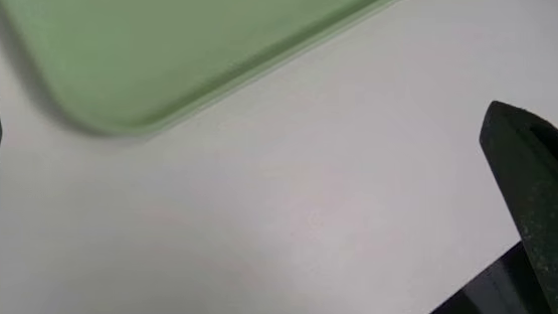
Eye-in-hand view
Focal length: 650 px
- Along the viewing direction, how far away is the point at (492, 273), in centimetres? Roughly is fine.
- 47 centimetres
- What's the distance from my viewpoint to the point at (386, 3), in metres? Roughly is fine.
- 0.32 metres
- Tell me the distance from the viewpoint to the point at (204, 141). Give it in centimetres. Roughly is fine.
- 28 centimetres
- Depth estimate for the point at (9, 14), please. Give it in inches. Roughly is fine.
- 10 inches
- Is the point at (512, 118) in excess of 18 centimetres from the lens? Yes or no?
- no
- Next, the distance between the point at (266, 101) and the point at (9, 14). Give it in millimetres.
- 117 millimetres
